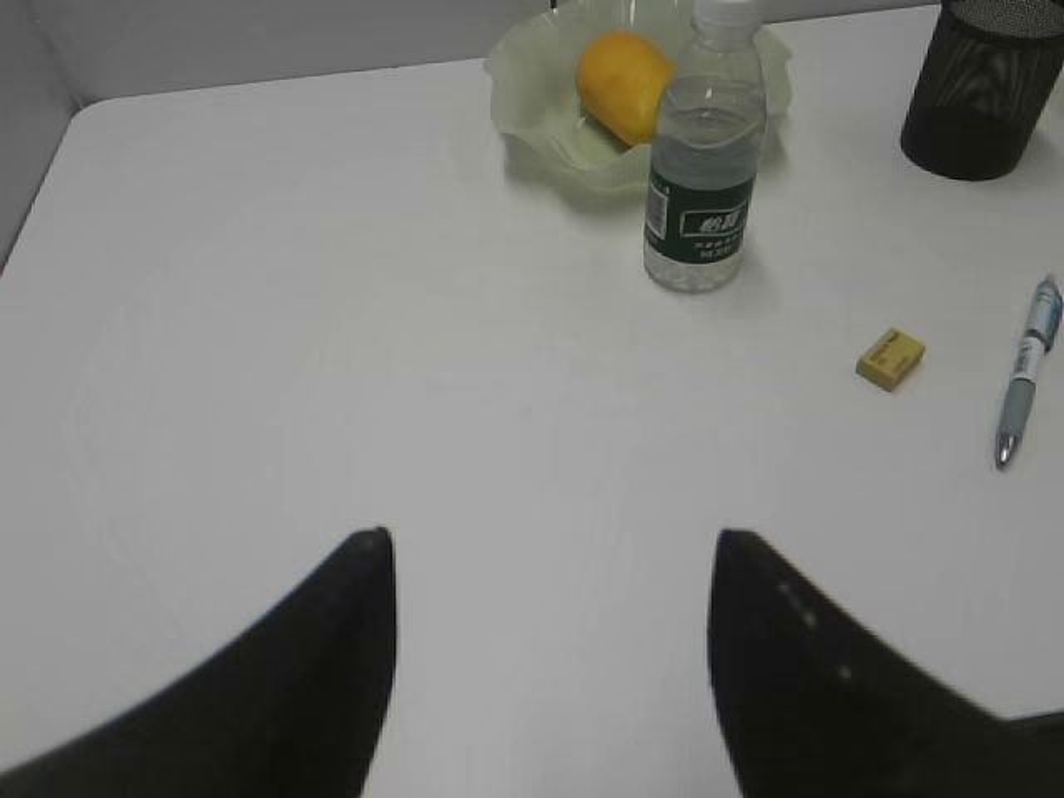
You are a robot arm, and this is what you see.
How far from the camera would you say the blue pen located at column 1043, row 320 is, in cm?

45.3

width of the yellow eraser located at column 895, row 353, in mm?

22

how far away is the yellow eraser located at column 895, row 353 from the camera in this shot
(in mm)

442

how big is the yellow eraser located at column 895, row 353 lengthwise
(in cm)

3.3

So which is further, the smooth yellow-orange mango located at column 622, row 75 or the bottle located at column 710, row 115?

smooth yellow-orange mango

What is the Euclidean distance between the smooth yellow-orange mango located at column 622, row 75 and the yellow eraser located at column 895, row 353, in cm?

26.2

